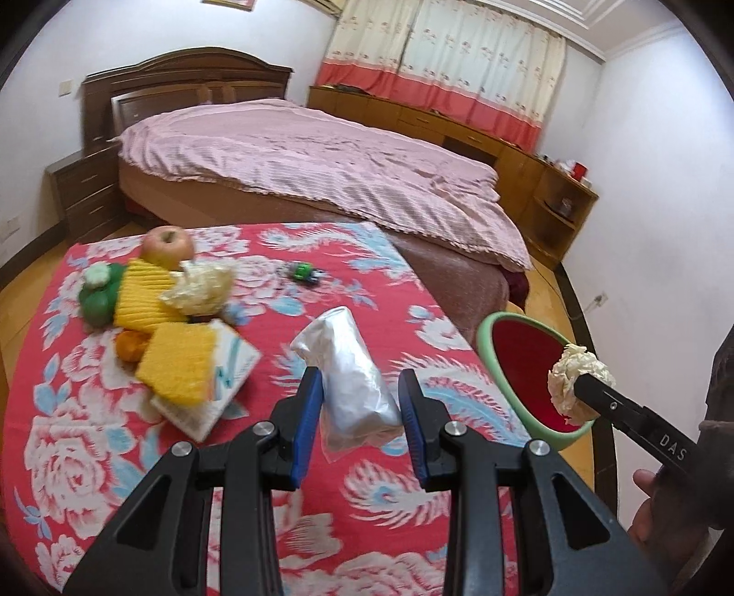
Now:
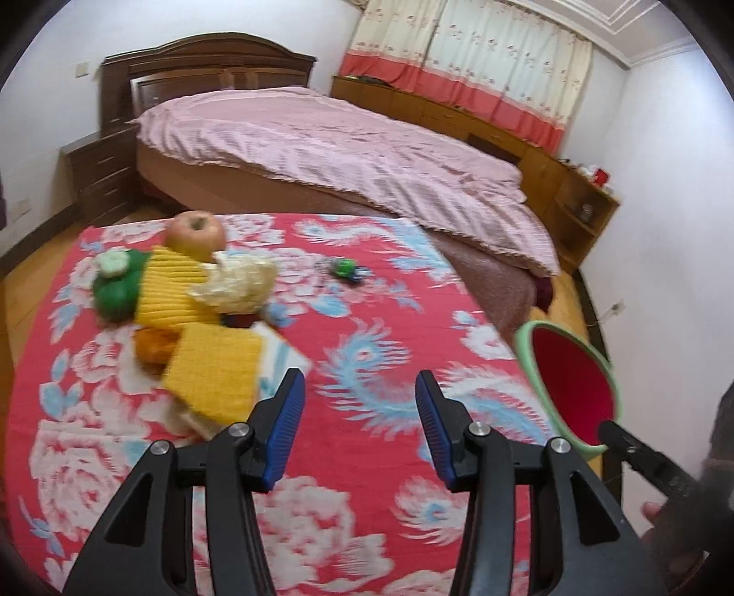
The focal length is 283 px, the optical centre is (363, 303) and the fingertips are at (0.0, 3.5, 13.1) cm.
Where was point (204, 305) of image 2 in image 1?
[172, 308]
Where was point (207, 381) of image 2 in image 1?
[170, 369]
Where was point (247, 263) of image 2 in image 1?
[208, 270]
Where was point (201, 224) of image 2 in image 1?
[171, 237]
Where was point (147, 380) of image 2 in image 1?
[126, 376]
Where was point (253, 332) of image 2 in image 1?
[209, 326]
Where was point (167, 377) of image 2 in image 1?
[140, 369]
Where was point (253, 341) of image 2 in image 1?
[208, 333]
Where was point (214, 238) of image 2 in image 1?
[183, 250]
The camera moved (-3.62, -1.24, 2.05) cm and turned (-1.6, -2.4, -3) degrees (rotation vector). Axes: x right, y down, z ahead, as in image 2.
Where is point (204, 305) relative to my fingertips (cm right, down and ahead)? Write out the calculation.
Match in image 1: (172, 308)
Lens distortion: too large to triangulate
Depth ~ 20.5 cm
Right of the camera ~ -13.0 cm
Down from the camera ~ 0.1 cm
Offset = (right, down, depth) - fingertips = (-13.0, 0.1, 20.5) - (0.0, 3.5, 13.1) = (-13.0, -3.4, 7.4) cm
Between the fingers? no
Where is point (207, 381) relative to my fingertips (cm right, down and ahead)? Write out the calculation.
Match in image 1: (170, 369)
Lens distortion: large, but it has little effect on this depth
Corrected for the turn = (170, 369) rotated by (1.6, 2.4, 3) degrees = (185, 350)
Disparity in y = 350 - 381 = -31 px
Pixels from centre = 350 - 303 = 47 px
Depth = (focal length * move down - pixels from centre * move ahead) / disparity = (283 * (-1.24) - 47 * 2.05) / (-31) = (-350.92 - 96.35) / (-31) = -447.27 / (-31) = 14.4 cm
Right of the camera ~ -9.2 cm
Down from the camera ~ 4.6 cm
Offset = (right, down, depth) - fingertips = (-9.2, 4.6, 14.4) - (0.0, 3.5, 13.1) = (-9.2, 1.1, 1.3) cm
Between the fingers? no
